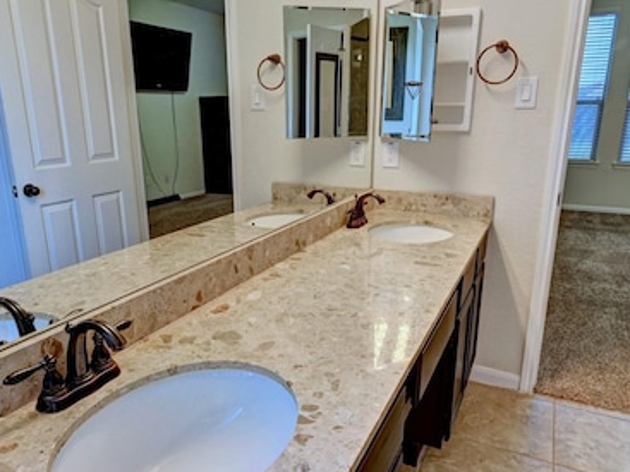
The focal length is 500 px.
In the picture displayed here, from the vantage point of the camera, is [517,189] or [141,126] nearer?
[141,126]

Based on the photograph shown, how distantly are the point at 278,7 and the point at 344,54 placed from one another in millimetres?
527

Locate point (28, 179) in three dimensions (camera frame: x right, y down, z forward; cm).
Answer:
(-51, -10, 87)

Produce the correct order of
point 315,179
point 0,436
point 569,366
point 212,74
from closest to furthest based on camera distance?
point 0,436
point 212,74
point 315,179
point 569,366

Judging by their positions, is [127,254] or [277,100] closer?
[127,254]

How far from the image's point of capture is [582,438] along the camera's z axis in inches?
82.6

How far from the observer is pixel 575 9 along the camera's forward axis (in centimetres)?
203

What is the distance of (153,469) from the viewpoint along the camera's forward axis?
0.85 metres

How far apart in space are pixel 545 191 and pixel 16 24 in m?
2.07

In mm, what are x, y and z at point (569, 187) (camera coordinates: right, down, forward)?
(3229, -600, 6452)

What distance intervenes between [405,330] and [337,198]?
46.0 inches

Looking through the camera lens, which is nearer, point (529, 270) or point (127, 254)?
point (127, 254)

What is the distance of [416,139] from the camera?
7.61ft

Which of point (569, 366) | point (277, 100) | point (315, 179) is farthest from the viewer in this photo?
point (569, 366)

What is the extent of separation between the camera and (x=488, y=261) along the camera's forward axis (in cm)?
241

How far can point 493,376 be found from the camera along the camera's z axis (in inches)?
99.0

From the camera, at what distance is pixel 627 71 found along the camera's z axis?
5906mm

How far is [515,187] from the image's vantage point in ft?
7.47

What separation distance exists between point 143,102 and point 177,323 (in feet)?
1.69

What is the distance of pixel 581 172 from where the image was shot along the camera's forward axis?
638 cm

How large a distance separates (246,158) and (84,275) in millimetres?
698

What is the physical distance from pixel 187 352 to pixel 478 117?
5.80 feet

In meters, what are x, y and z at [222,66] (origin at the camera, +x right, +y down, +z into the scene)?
(-0.25, -0.46, 1.36)
